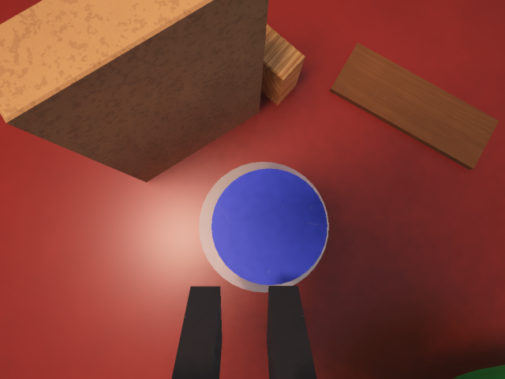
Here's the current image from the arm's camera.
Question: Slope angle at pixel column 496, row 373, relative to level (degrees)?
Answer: 79

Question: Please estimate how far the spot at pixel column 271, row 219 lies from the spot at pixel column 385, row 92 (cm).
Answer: 15.9

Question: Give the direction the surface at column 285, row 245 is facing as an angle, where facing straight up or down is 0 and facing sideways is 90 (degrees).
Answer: 0

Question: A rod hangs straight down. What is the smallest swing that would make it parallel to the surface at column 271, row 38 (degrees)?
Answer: 90

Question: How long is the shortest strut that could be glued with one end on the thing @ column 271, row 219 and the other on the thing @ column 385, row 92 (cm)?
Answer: 6.9

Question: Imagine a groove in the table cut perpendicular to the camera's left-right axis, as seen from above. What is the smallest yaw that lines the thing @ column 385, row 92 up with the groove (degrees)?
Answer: 64

